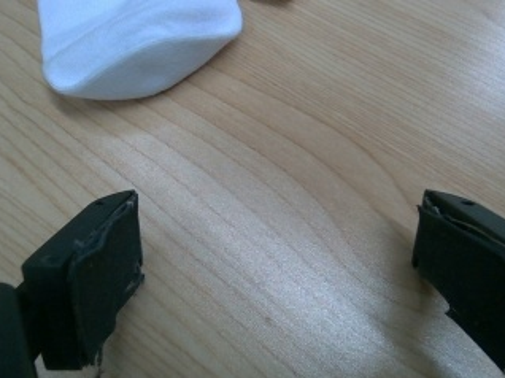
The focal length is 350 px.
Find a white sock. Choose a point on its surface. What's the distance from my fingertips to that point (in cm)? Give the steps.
Where the fingertips would meet: pixel (274, 210), depth ≈ 11.2 cm
White sock: pixel (124, 46), depth ≈ 12.4 cm
Forward = object depth - fingertip depth = 12.4 - 11.2 = 1.2 cm
Right of the fingertips ≈ -5.3 cm
Down from the fingertips ≈ -5.8 cm
Total distance = √(forward² + right² + down²) = √(1.2² + (-5.3)² + (-5.8)²) = 7.9 cm
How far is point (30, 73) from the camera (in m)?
0.139
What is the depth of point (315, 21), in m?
0.152
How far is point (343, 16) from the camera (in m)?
0.153
